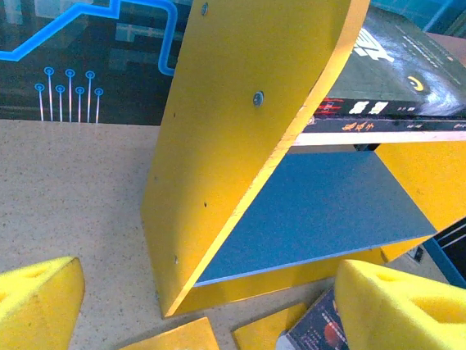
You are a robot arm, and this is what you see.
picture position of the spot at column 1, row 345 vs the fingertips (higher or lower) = lower
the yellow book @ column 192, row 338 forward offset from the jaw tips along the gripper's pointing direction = 22 centimetres
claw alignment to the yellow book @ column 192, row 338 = 2 centimetres to the left, then 37 centimetres down
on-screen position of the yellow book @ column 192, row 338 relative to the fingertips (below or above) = below
